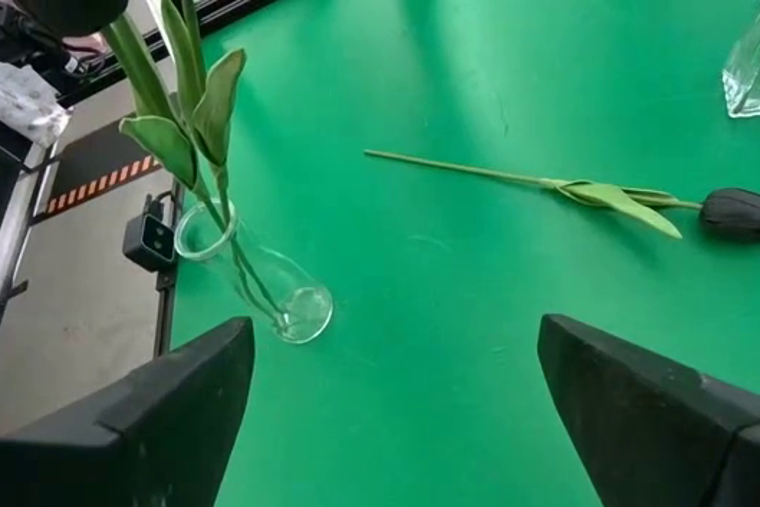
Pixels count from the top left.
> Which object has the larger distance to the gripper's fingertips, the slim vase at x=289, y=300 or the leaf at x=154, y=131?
slim vase
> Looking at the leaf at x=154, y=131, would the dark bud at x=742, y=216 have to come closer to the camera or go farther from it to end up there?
closer
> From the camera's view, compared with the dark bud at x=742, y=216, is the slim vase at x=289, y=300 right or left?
left
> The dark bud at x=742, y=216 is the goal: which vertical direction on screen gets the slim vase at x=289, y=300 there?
up
